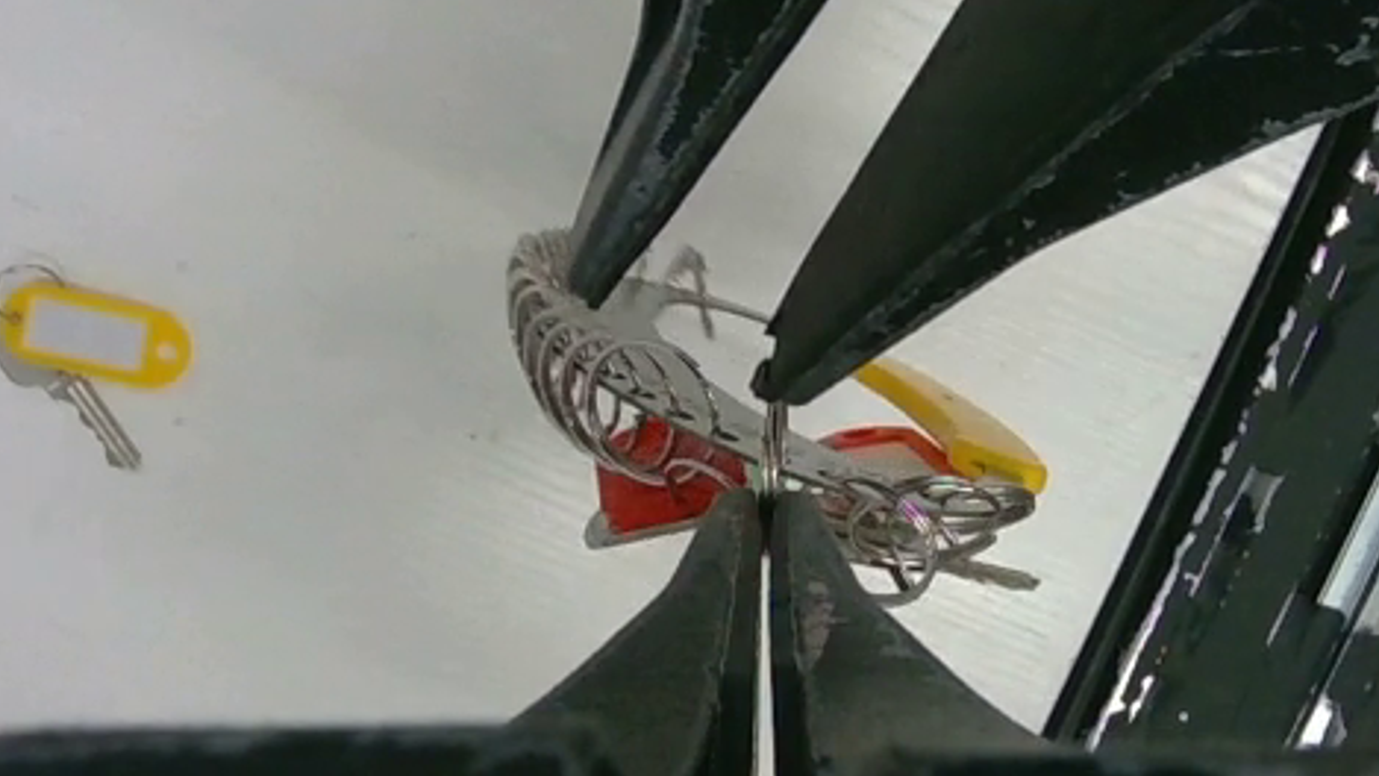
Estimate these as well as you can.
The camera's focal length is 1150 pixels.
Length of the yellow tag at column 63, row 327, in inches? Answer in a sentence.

The true length of the yellow tag at column 63, row 327, not its pixel size, is 1.9 in.

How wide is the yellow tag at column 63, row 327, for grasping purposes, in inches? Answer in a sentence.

The real width of the yellow tag at column 63, row 327 is roughly 0.9 in.

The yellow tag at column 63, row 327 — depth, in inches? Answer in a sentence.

The yellow tag at column 63, row 327 sits 12.1 in from the camera.

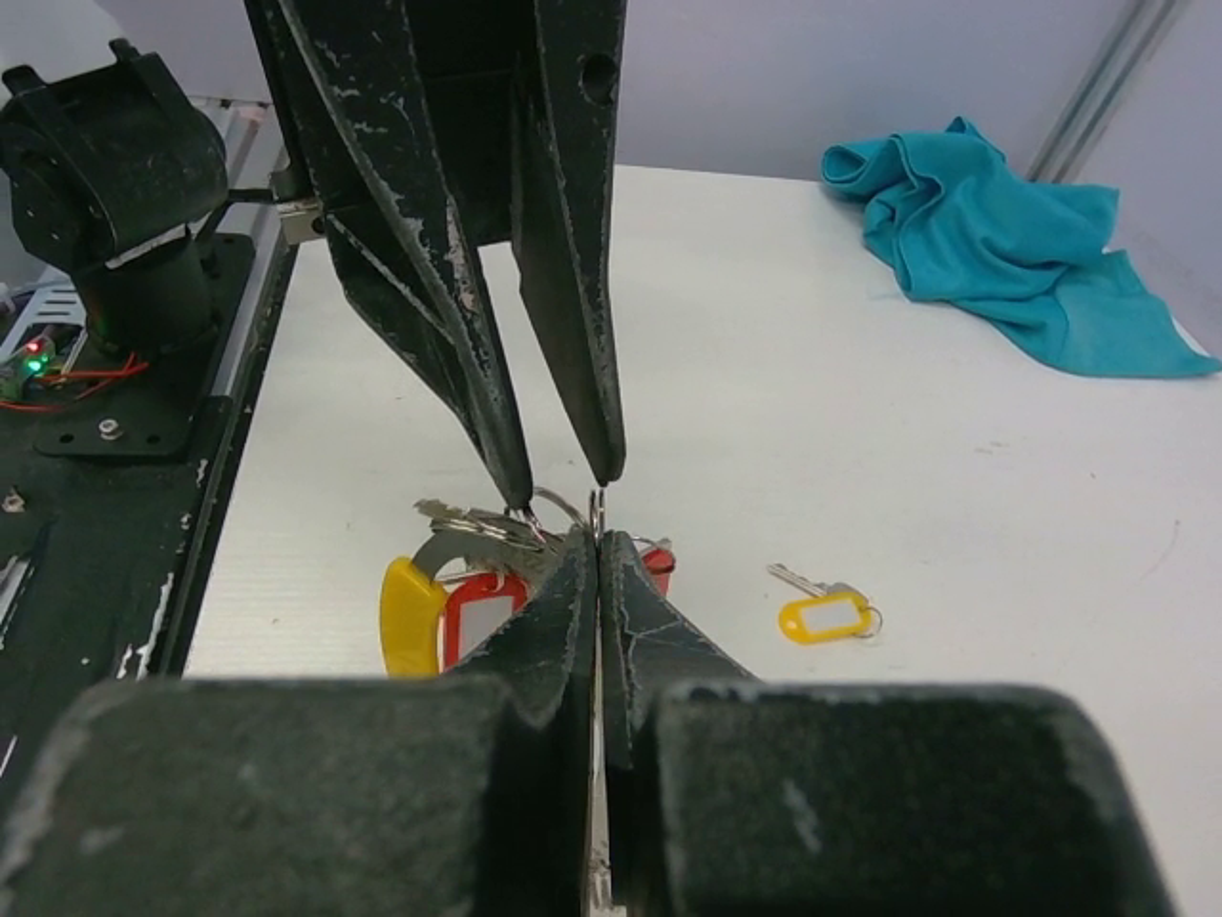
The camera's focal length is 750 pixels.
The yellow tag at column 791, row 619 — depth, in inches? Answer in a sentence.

The yellow tag at column 791, row 619 sits 14.5 in from the camera.

